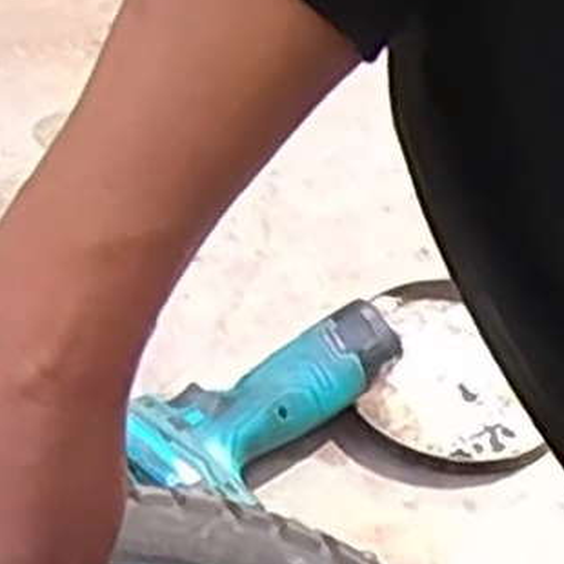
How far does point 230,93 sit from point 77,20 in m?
0.83

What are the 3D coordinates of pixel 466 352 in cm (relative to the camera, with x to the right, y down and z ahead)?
(11.6, 4.3, 80.7)

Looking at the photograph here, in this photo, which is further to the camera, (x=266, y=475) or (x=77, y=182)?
(x=266, y=475)

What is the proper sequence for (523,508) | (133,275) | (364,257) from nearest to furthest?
1. (133,275)
2. (523,508)
3. (364,257)

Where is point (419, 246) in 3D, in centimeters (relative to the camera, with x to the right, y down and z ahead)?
(9.6, -2.6, 88.2)

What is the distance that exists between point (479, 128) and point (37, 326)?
134mm

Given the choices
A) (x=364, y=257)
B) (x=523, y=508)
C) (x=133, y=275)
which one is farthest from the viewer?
(x=364, y=257)

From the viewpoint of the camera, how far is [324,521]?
28.58 inches

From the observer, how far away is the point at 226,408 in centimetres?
71.1

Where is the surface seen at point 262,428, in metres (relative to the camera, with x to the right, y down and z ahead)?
(-0.012, 0.082, 0.713)

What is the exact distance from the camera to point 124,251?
12.10 inches

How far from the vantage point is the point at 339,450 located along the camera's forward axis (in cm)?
74.9

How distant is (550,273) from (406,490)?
0.39 metres

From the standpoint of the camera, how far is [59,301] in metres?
0.31

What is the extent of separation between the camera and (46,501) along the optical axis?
31.3 centimetres

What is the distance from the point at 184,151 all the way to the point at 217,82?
19 mm

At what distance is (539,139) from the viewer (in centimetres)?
34.6

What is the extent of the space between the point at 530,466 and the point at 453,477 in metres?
0.04

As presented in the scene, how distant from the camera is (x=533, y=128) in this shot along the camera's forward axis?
346 mm

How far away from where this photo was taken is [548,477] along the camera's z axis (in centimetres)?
73.9

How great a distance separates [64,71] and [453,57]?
743 mm
